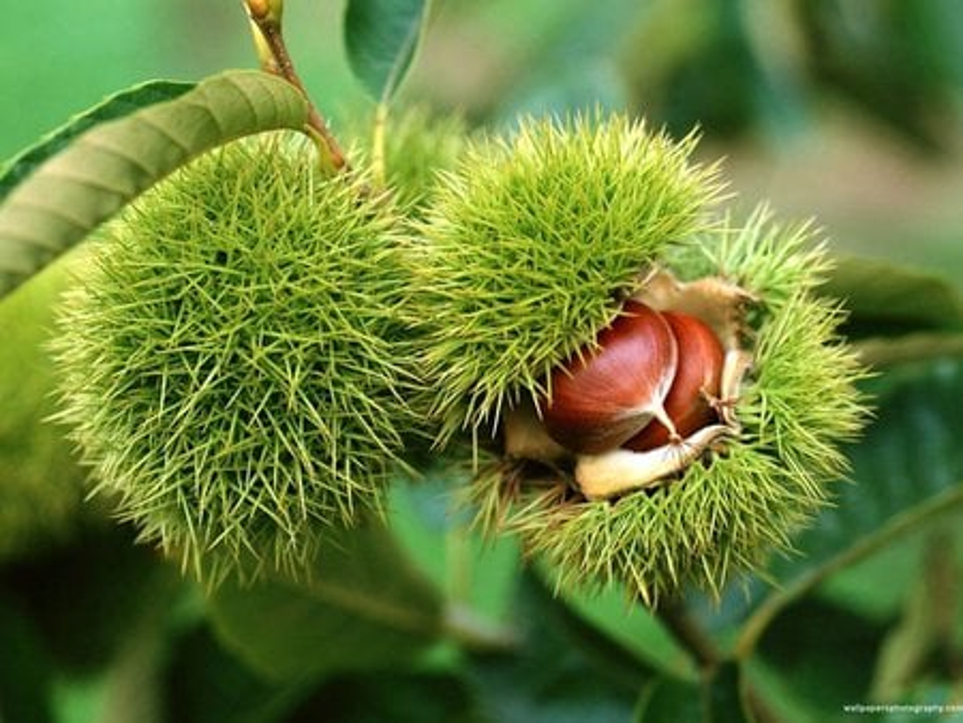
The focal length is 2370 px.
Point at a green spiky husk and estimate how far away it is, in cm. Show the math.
Location: (242, 358)
Edges: (212, 580), (272, 135)
Span in pixels = sqrt((272 - 212)^2 + (580 - 135)^2) = 449 px
Real span ≈ 7.6 cm
Distance from the camera = focal length * real span / span in pixels = 2370 * 7.6 / 449 = 40.1 cm
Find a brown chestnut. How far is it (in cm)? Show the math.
Location: (613, 383)
Edges: (563, 445), (664, 319)
Span in pixels = sqrt((664 - 563)^2 + (445 - 319)^2) = 161 px
Real span ≈ 2.8 cm
Distance from the camera = focal length * real span / span in pixels = 2370 * 2.8 / 161 = 41.2 cm
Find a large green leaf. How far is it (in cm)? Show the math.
Location: (332, 612)
Edges: (219, 634), (435, 591)
Span in pixels = sqrt((435 - 219)^2 + (634 - 591)^2) = 220 px
Real span ≈ 4.8 cm
Distance from the camera = focal length * real span / span in pixels = 2370 * 4.8 / 220 = 51.7 cm
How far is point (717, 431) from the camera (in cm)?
40.7
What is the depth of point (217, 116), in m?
0.38
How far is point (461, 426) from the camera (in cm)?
41.4
